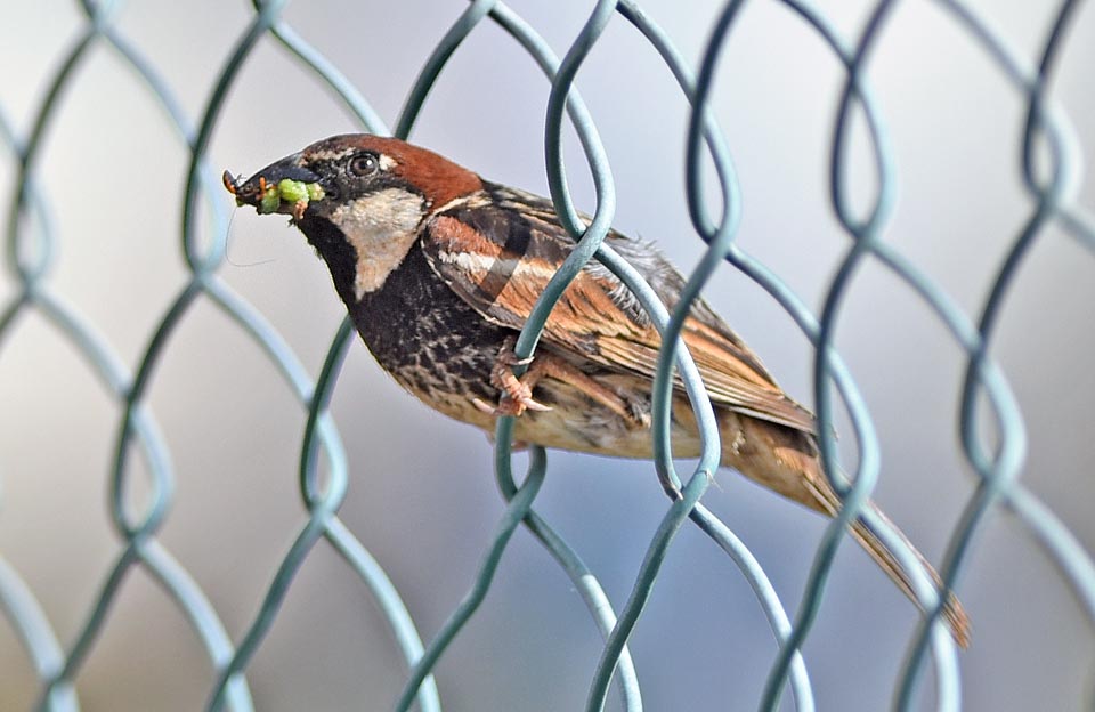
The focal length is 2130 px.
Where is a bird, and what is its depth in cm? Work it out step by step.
Pixel: (486, 288)
Endpoints: (224, 174), (965, 613)
Size in pixels = √((965 − 224)² + (613 − 174)²) = 861 px
Actual size ≈ 15.0 cm
Distance = focal length × actual size / size in pixels = 2130 × 15.0 / 861 = 37.1 cm
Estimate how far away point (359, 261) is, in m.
0.37
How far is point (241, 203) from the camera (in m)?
0.35
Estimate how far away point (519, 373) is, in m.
0.36
